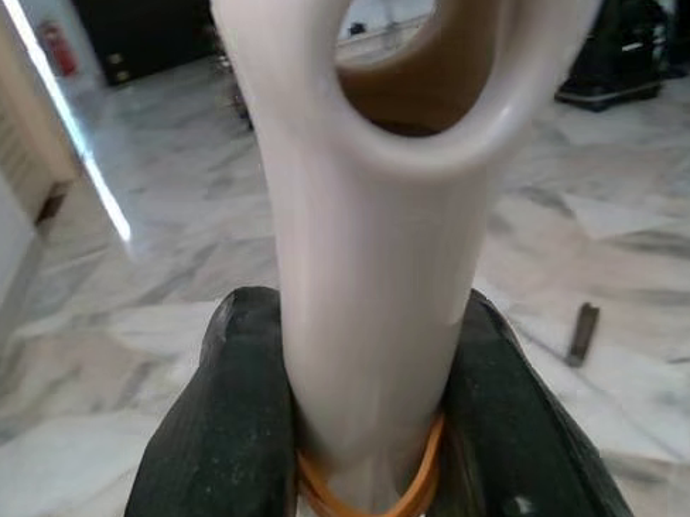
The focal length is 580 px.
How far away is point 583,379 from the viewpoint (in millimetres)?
1069

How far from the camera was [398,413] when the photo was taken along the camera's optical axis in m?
0.066

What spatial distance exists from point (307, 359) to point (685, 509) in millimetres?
1015

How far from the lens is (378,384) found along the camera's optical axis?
0.063 meters

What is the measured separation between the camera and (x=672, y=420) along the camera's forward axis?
0.975 metres

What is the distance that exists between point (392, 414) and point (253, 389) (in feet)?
0.053

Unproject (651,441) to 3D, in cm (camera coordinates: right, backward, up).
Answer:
(49.5, -95.2, -29.8)

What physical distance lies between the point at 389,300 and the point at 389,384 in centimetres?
1.1

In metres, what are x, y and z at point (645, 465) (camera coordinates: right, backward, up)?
(0.471, -0.922, -0.327)

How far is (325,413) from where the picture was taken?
0.219 feet

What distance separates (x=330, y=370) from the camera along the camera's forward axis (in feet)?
0.207

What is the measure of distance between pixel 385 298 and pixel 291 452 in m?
0.022

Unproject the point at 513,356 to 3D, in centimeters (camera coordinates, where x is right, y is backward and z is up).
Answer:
(2.3, -7.9, -1.3)

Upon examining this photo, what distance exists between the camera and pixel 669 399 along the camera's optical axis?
1.007 m

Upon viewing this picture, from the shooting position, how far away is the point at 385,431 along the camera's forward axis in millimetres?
67

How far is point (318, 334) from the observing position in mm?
61

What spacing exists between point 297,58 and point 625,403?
1.105 m
